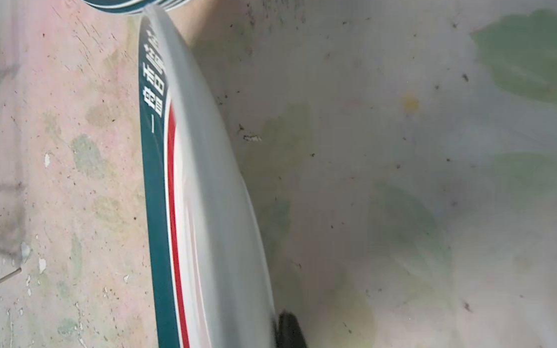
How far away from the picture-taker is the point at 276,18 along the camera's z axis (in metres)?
0.169

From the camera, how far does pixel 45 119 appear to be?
297mm

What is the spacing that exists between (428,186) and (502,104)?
4.0 centimetres

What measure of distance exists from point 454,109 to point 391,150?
2.9 cm

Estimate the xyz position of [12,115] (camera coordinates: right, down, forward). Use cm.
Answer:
(-27.4, -5.7, 33.0)

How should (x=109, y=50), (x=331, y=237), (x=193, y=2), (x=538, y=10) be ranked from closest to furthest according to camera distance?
(x=538, y=10), (x=331, y=237), (x=193, y=2), (x=109, y=50)

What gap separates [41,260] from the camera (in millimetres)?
319

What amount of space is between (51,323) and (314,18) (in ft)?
1.129

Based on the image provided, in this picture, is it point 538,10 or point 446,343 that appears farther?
point 446,343

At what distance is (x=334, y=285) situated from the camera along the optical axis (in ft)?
0.557

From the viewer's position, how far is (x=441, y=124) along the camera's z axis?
5.48 inches

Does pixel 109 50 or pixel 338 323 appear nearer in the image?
pixel 338 323

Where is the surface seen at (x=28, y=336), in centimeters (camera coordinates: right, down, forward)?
(-25.4, 15.2, 34.6)

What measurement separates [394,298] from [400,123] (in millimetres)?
72

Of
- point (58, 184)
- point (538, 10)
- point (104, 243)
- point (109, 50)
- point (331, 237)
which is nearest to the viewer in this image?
point (538, 10)

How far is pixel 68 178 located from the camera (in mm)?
284

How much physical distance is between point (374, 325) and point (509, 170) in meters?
0.085

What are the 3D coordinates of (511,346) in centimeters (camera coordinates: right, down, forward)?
(8.7, 5.9, 13.8)

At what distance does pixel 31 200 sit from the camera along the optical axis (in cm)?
32.0

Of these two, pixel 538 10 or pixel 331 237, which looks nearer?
pixel 538 10

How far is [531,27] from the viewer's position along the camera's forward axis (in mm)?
121

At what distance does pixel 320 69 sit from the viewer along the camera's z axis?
0.161 metres
